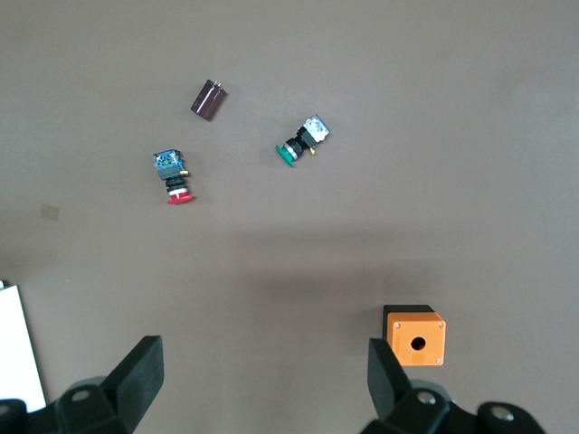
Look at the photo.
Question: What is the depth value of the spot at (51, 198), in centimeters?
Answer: It's about 56.0 centimeters away.

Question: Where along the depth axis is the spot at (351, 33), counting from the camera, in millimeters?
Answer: 510 millimeters.

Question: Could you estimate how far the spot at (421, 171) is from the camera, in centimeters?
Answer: It's roughly 53.8 centimeters from the lens.

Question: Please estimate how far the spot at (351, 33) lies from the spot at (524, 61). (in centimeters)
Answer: That's roughly 25.8 centimeters.

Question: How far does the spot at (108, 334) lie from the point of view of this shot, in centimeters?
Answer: Maybe 59.2 centimeters.

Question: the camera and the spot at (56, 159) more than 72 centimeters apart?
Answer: No.

